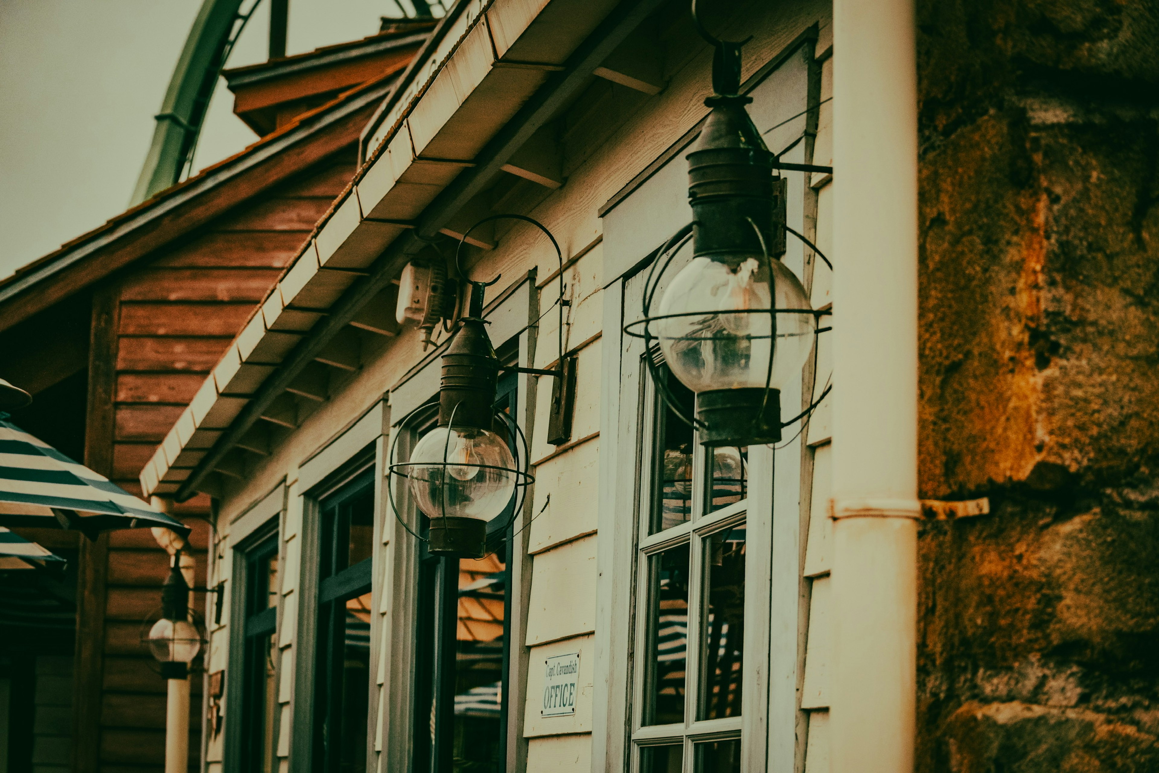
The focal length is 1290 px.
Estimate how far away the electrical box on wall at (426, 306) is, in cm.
430.9
